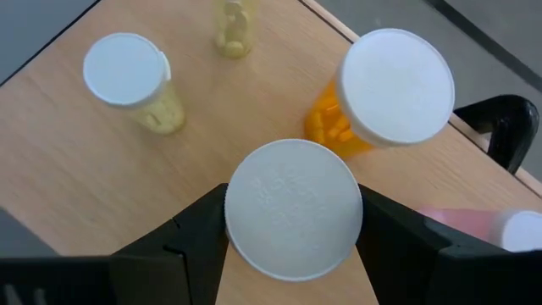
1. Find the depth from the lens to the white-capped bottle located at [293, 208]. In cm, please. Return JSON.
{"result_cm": 8}
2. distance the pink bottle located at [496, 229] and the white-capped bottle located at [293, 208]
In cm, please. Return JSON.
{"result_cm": 8}
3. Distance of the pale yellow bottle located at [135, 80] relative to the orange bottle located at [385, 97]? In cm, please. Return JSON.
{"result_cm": 9}
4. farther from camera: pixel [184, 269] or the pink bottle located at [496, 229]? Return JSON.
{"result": "pink bottle located at [496, 229]"}
